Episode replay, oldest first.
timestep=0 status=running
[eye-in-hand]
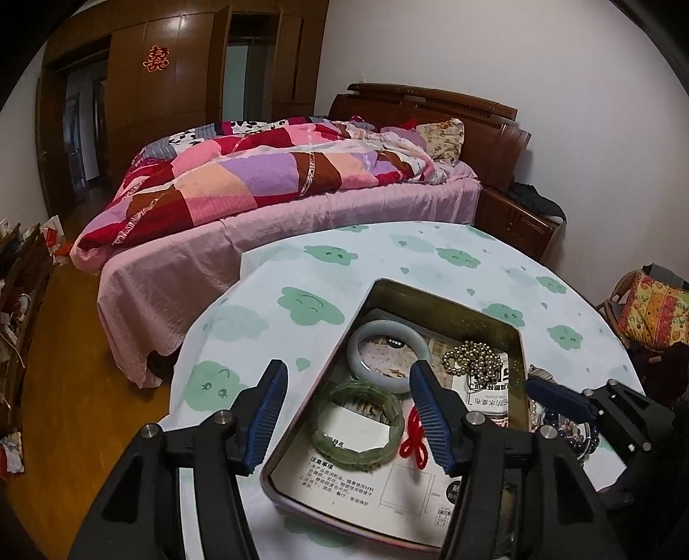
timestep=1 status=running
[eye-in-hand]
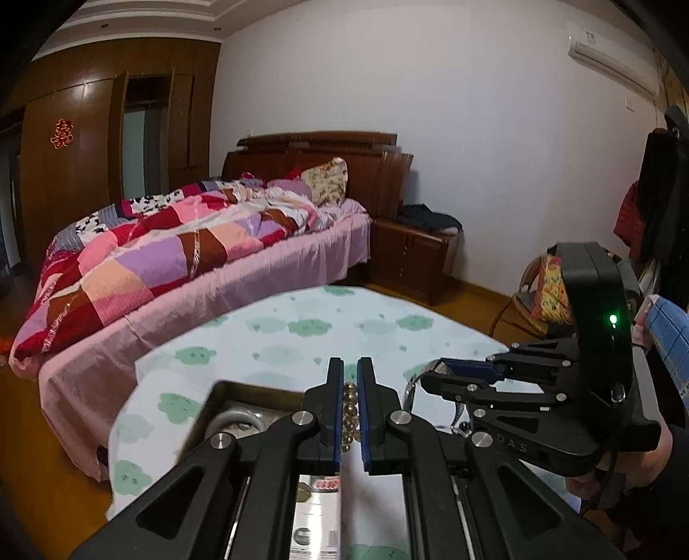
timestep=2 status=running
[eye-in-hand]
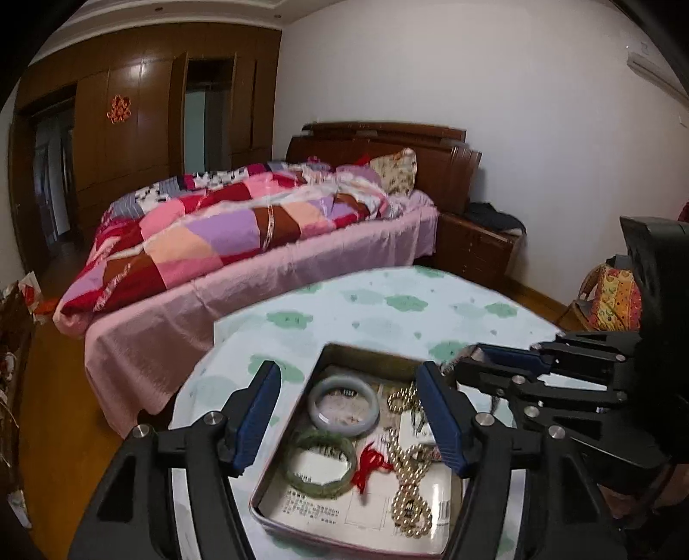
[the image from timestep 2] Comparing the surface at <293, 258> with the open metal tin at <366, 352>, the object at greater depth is the surface at <293, 258>.
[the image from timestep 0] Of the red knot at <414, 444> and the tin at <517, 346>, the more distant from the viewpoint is the tin.
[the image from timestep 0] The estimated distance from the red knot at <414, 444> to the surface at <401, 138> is 61.1 in.
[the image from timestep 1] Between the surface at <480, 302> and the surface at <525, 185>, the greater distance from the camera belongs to the surface at <480, 302>.
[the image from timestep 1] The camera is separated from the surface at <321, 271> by 53.1 in.
